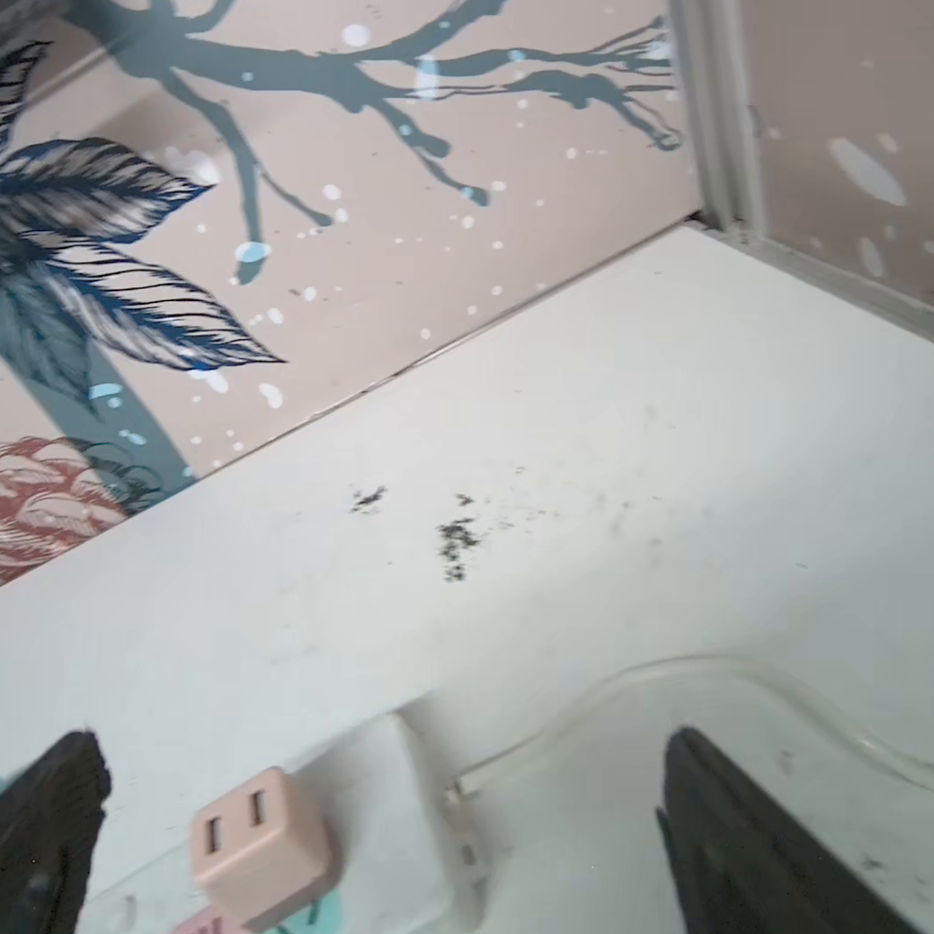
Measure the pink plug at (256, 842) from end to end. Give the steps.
Physical size ≈ 4.9 cm
Edges: (227, 794), (297, 909)
Size in the image = √((297 − 227)² + (909 − 794)²) = 135 px
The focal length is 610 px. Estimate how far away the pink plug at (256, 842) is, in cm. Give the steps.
Depth = focal length × physical size / size in the image = 610 × 4.9 / 135 = 22.1 cm
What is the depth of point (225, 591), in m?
0.447
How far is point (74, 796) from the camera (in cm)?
8.6
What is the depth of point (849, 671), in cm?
23.5
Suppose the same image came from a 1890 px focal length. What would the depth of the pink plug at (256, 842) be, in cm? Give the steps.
Depth = focal length × physical size / size in the image = 1890 × 4.9 / 135 = 68.6 cm
